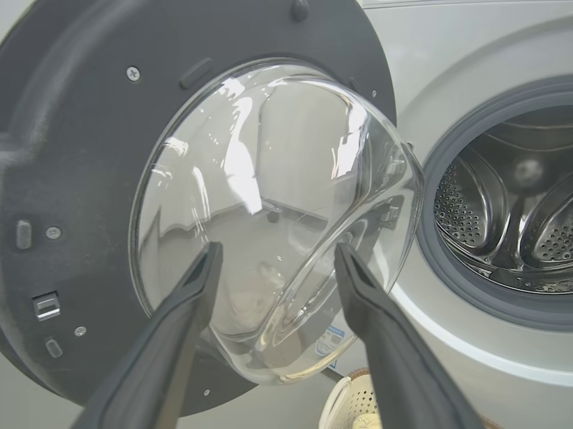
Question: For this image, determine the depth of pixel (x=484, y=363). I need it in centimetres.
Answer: approximately 46.2 cm

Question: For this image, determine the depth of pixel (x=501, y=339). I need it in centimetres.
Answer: approximately 45.0 cm

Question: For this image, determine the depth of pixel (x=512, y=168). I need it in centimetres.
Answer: approximately 40.3 cm

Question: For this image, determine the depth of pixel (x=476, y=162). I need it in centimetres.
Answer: approximately 41.3 cm

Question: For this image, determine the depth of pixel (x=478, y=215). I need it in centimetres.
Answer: approximately 44.7 cm

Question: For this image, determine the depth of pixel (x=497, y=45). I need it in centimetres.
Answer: approximately 33.7 cm

